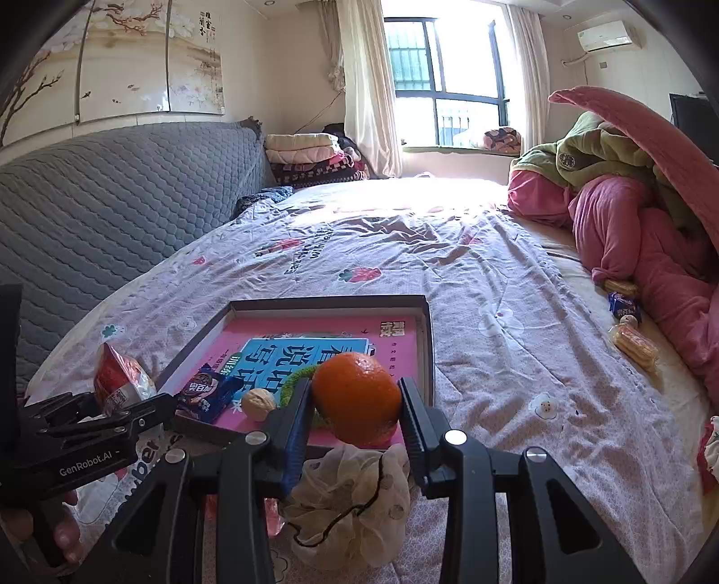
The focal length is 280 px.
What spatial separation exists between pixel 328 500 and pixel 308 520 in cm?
2.0

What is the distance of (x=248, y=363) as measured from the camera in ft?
1.045

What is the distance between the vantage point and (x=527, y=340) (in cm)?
29.5

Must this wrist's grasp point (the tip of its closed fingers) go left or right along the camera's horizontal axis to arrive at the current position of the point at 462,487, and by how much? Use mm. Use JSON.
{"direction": "right", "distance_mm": 26}

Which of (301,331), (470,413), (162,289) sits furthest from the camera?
(162,289)

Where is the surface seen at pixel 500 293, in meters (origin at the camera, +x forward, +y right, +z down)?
(0.385, 0.221, -0.033)

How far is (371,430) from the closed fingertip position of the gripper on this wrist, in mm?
32

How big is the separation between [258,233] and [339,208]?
29.6 cm

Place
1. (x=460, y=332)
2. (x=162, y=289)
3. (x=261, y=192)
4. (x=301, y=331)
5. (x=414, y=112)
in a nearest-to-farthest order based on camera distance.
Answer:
(x=460, y=332)
(x=301, y=331)
(x=162, y=289)
(x=261, y=192)
(x=414, y=112)

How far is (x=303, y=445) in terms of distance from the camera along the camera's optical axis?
9.0 centimetres

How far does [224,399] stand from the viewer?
0.251 meters

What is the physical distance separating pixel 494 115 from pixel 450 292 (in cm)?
356.8

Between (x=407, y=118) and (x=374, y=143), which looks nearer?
(x=374, y=143)

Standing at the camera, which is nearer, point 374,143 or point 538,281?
point 538,281

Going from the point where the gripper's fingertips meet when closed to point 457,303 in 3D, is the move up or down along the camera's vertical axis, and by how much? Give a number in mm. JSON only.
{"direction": "up", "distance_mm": 53}

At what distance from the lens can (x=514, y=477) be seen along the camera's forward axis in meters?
0.062

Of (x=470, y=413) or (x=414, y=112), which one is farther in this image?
(x=414, y=112)

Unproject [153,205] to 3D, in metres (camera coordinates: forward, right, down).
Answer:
(0.745, -0.743, -0.396)

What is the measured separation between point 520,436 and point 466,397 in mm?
66

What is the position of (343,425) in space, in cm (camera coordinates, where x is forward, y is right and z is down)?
(10.0, -0.5, 4.2)

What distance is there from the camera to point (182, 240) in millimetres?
904

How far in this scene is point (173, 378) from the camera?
28.4cm

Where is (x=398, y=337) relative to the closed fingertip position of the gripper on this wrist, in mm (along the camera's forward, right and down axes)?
(196, 49, -9)

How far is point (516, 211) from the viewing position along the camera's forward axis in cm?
75.0

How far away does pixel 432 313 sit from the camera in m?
0.368

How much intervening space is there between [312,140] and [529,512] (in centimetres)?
203.4

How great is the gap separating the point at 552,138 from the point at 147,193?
3358mm
